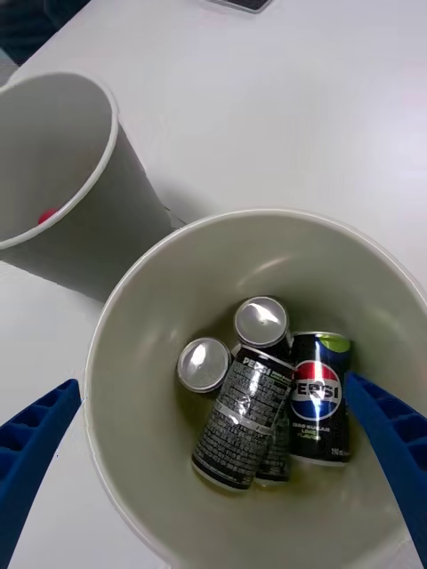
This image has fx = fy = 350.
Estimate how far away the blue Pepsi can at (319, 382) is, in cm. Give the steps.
Physical size ≈ 10.2 cm
Opposite edges: (319, 461), (320, 332)
Size in the image = √((320 − 319)² + (461 − 332)²) = 129 px
Depth = focal length × physical size / size in the image = 350 × 10.2 / 129 = 27.7 cm
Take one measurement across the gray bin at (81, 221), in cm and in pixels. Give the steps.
Physical size ≈ 23.9 cm
Opposite edges: (86, 78), (86, 295)
Size in the image = 295 − 78 = 217 px
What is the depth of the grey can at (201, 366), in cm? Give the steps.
Physical size ≈ 5.2 cm
Opposite edges: (191, 391), (214, 338)
Size in the image = √((214 − 191)² + (391 − 338)²) = 58 px
Depth = focal length × physical size / size in the image = 350 × 5.2 / 58 = 31.4 cm
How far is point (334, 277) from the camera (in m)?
0.259
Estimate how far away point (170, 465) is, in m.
0.251
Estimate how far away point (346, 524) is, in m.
0.199
